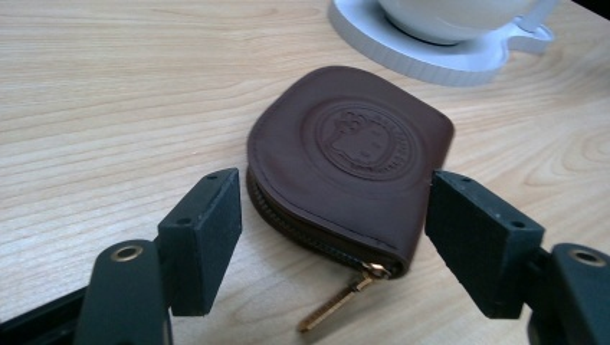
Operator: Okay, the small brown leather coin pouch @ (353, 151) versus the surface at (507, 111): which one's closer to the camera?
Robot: The small brown leather coin pouch @ (353, 151)
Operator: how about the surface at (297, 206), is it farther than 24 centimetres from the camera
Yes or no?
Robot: No
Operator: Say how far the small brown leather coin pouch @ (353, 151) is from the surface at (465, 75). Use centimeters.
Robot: 16.5 centimetres
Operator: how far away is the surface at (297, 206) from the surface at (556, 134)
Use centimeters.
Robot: 23.3 centimetres
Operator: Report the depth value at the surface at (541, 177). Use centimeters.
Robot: 20.0 centimetres
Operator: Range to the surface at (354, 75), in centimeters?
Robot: 17.5 centimetres
